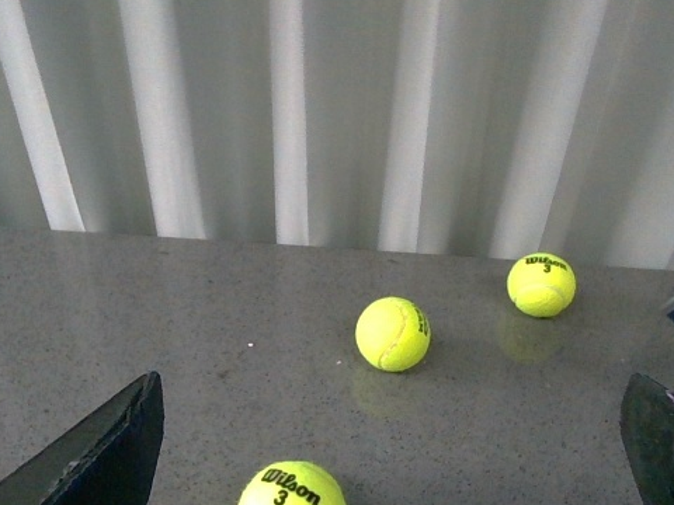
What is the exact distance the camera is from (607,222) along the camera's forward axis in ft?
2.31

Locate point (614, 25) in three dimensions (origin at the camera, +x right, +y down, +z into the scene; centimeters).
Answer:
(28.2, -23.0, 57.7)

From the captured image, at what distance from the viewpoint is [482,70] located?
61.6cm

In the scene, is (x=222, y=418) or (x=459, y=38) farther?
(x=459, y=38)

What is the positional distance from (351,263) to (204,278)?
178mm

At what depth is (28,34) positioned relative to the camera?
1.932 feet

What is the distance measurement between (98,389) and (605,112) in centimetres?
59.6

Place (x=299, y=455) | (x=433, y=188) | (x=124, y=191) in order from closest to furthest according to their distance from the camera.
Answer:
(x=299, y=455) < (x=433, y=188) < (x=124, y=191)

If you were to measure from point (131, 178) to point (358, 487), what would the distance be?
503 millimetres

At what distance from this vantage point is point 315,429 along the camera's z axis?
44.4 cm

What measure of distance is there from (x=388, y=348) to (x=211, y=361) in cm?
16.4

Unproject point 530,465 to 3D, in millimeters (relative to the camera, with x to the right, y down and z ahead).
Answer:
(149, 164, 422)

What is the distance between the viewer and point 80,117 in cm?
66.2

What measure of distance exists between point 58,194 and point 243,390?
398mm

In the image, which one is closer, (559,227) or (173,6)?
(173,6)

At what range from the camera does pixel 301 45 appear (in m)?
0.59

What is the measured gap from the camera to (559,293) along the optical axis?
573 millimetres

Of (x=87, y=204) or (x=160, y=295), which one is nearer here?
(x=160, y=295)

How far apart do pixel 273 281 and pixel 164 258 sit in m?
0.14

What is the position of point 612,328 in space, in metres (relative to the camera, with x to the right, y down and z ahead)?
(0.295, 0.082, 0.592)

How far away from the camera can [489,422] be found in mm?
460

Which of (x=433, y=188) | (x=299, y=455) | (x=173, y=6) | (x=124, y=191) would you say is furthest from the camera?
(x=124, y=191)

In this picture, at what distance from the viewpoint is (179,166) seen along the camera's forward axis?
676mm
